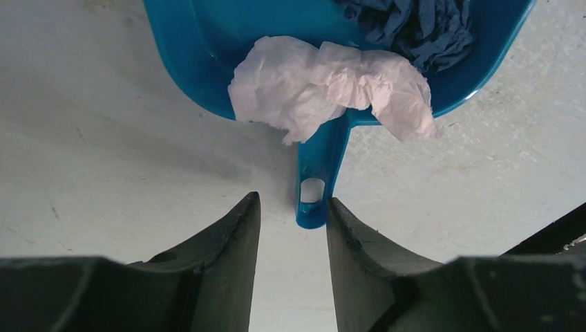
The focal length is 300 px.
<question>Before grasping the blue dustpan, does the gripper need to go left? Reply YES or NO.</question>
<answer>YES</answer>
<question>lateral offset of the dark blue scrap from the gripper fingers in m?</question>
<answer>Just about 0.047 m right.</answer>
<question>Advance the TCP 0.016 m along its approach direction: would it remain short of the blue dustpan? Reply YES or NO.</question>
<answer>YES</answer>
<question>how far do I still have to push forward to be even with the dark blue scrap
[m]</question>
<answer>About 0.025 m, forward only.</answer>
